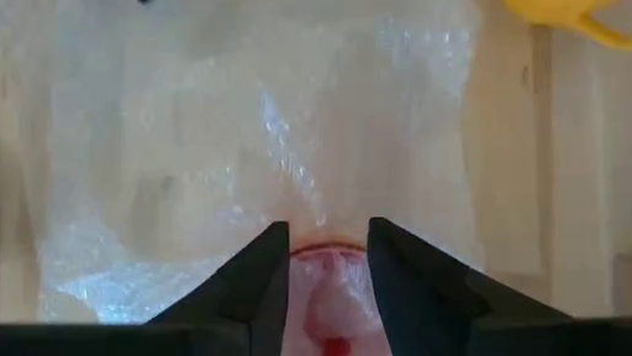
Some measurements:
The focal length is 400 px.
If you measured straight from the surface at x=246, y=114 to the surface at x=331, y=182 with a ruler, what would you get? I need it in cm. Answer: about 8.0 cm
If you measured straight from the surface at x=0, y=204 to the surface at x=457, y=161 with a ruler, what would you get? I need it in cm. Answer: about 33.6 cm
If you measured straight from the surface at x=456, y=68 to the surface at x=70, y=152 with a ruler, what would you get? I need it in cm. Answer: about 29.0 cm
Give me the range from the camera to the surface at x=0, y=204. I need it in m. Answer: about 0.276 m
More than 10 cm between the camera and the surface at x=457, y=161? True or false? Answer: true
